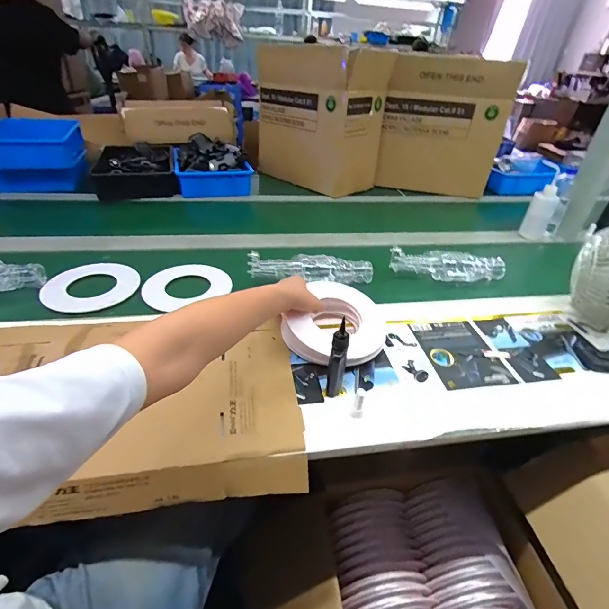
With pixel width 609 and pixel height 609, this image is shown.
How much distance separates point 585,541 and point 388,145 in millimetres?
1364

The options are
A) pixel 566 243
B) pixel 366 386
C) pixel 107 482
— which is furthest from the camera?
pixel 566 243

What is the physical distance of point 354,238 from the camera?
1055 mm

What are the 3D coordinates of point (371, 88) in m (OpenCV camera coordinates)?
(0.238, -0.773, 1.273)

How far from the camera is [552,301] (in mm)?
862

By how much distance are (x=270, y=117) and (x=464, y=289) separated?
1.02 meters

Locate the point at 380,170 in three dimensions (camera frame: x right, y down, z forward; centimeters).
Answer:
(32.7, -57.6, 153.0)

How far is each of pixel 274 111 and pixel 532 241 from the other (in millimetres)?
1069

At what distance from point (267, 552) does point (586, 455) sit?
0.68 meters

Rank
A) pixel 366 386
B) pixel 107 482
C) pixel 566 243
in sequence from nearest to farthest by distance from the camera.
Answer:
pixel 107 482 < pixel 366 386 < pixel 566 243

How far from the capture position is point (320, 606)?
2.146ft

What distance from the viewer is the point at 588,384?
64.4 cm

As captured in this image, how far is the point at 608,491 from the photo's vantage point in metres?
0.64

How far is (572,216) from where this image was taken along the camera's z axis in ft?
3.84

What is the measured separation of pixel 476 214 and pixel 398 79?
617 mm

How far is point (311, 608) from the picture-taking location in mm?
659

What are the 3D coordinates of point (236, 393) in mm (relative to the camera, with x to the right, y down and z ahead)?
(-110, 142, 570)

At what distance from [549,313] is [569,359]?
16.4cm

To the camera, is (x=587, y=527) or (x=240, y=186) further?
(x=240, y=186)

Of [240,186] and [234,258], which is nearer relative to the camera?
[234,258]

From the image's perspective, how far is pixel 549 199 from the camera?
3.664 feet

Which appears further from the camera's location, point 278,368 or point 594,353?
point 594,353

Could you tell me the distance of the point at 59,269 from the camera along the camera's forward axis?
0.86 meters
